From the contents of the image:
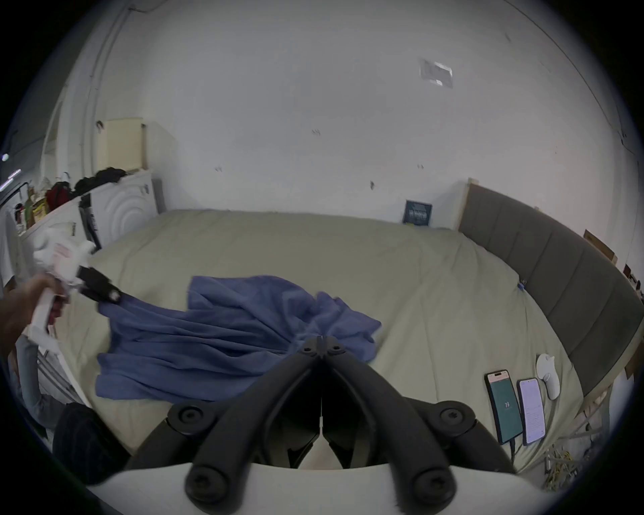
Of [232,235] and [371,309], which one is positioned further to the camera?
[232,235]

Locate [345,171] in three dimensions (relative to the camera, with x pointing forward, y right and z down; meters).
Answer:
(1.002, 0.135, -0.487)

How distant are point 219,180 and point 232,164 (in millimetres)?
155

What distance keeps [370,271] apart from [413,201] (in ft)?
2.416

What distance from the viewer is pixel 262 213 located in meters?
1.020

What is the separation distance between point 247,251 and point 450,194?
1.166 m

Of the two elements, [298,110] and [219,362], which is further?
[298,110]

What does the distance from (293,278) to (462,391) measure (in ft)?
1.544

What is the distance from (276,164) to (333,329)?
3.325ft

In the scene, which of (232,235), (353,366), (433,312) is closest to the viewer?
(353,366)

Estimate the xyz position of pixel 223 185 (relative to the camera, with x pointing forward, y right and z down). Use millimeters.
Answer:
(1105, -657, -484)

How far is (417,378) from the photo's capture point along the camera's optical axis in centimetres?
26.7

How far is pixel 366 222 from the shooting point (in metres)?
0.956

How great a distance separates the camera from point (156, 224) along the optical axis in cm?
84.8

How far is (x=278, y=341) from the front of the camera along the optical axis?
1.036 ft

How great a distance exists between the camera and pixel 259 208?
1156 mm

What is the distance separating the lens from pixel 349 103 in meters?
0.809

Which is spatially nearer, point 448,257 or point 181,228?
point 448,257

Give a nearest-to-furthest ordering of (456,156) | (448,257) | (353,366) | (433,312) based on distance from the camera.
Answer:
(353,366), (433,312), (448,257), (456,156)

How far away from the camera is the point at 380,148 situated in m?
0.913

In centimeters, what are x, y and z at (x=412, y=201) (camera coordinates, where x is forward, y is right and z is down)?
(103.3, 54.4, -33.7)

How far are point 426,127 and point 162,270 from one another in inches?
55.07

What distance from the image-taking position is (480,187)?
75.1 cm
